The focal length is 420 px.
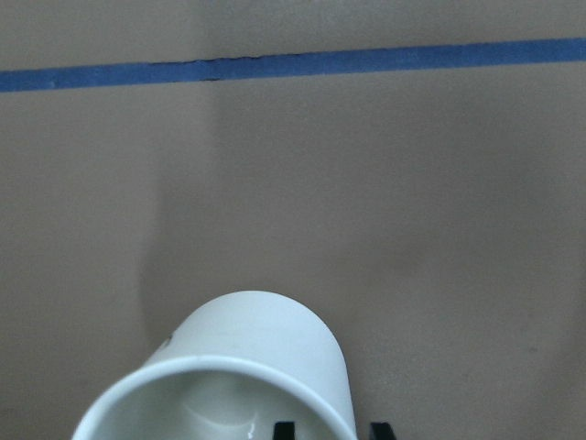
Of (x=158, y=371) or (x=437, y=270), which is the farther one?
(x=437, y=270)

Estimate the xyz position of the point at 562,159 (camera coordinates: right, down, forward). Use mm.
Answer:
(122, -27, 193)

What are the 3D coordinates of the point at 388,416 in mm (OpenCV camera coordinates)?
(47, 99, 212)

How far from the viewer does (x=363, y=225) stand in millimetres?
202

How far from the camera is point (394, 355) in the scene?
20.9 centimetres

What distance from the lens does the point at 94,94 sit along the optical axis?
0.202m

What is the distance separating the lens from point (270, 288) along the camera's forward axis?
20.8 centimetres

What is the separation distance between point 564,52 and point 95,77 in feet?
0.705

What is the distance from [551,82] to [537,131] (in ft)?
0.072

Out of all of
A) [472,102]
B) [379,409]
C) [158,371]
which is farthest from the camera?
[379,409]

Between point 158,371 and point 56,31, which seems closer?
point 158,371

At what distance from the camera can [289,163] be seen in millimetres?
200

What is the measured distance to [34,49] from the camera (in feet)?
0.660

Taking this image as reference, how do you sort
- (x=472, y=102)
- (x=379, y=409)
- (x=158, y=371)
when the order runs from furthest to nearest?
(x=379, y=409) → (x=472, y=102) → (x=158, y=371)

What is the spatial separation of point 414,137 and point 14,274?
0.210 m

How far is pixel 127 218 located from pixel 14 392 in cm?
11.5

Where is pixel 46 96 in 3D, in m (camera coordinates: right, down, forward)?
(-0.119, -0.059, 0.204)

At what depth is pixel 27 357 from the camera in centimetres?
22.1

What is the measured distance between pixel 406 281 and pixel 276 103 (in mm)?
105

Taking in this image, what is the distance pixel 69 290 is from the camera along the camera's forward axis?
21.5cm

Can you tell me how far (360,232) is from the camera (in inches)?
7.97

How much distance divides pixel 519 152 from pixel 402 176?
0.054 meters

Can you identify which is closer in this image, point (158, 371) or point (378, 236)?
point (158, 371)
